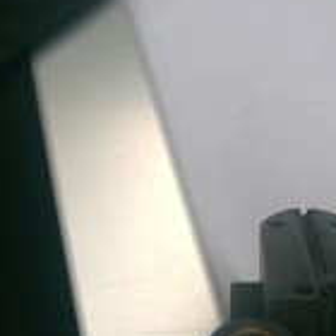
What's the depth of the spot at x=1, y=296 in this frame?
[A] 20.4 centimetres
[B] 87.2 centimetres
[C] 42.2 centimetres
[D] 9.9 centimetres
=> [D]
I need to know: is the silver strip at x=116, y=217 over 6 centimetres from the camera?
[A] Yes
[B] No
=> [A]
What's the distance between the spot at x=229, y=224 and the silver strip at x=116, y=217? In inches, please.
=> 1.1 inches
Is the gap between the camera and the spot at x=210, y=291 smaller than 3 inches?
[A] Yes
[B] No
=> [B]
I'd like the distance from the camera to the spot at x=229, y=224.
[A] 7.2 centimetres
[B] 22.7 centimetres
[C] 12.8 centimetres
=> [C]
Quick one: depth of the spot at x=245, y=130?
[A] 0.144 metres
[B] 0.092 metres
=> [A]
